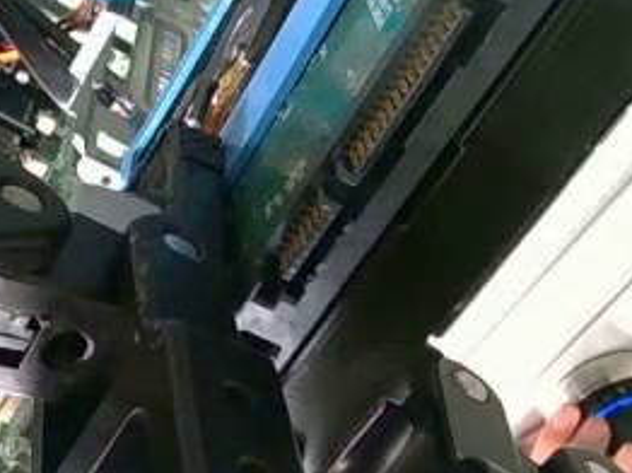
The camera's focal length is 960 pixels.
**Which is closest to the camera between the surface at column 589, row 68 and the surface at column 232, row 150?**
The surface at column 589, row 68, I think.

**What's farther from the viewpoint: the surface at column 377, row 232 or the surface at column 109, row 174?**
The surface at column 109, row 174 is farther.

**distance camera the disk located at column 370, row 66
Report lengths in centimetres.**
I'd estimate 12.8 cm.

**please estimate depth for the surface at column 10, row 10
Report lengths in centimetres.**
The camera is 32.2 cm from the surface at column 10, row 10.

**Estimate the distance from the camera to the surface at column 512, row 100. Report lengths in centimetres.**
Its depth is about 12.0 cm.

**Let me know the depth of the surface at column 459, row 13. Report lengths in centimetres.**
Close to 11.7 cm.

